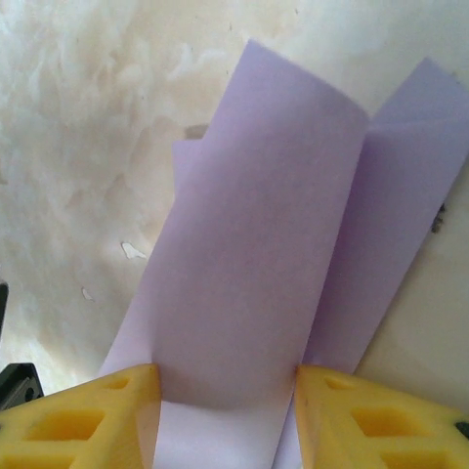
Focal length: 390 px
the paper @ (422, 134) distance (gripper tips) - 7.0 centimetres.
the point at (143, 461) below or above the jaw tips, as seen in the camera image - Below.
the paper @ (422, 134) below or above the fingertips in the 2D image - Above.
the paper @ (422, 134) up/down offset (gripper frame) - 5.9 centimetres up.
